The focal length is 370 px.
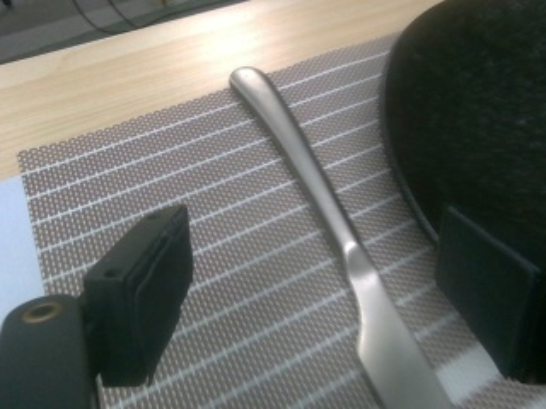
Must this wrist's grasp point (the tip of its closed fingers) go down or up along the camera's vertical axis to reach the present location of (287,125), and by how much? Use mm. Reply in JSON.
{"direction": "up", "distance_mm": 44}

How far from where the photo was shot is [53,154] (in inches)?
6.28

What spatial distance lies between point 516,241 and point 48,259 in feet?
0.486

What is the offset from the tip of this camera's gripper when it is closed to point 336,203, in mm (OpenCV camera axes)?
(15, -8, 39)

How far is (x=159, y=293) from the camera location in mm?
80

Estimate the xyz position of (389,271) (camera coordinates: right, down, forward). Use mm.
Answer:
(45, 26, 141)

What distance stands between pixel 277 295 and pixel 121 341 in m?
0.072

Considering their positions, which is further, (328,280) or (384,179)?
(384,179)

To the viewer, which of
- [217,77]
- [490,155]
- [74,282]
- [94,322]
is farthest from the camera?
[217,77]

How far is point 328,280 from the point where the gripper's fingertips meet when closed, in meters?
0.034

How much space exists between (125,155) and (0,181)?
0.050 metres

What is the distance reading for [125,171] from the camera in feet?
0.514

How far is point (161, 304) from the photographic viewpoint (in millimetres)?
80

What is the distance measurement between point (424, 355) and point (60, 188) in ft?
0.501

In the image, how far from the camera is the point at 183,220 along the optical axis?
0.096 m

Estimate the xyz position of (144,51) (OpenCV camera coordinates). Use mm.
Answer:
(-67, -79, 192)

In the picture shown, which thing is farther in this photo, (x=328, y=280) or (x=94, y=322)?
(x=328, y=280)

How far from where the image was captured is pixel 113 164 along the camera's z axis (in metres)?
0.158

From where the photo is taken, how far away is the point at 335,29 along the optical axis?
20.5 cm

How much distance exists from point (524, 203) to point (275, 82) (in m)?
0.122

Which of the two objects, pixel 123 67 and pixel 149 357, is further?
pixel 123 67

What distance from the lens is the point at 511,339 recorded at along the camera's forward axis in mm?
72

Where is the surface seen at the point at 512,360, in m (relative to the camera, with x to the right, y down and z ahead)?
(0.047, 0.031, 0.072)

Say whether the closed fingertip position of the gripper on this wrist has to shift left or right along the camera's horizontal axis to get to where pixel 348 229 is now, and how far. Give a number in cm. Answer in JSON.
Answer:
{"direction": "right", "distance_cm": 1.9}

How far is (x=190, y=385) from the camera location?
11.9cm

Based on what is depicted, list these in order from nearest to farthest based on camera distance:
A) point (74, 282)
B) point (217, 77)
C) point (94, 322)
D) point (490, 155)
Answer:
1. point (94, 322)
2. point (74, 282)
3. point (490, 155)
4. point (217, 77)

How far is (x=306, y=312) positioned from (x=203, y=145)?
84 millimetres
